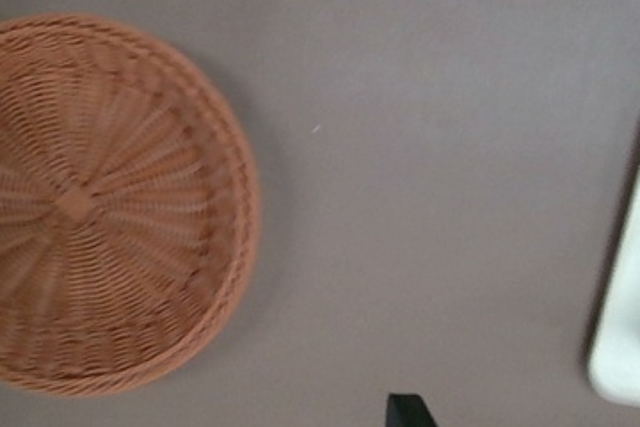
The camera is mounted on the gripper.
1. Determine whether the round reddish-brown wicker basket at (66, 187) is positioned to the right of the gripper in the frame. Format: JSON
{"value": false}
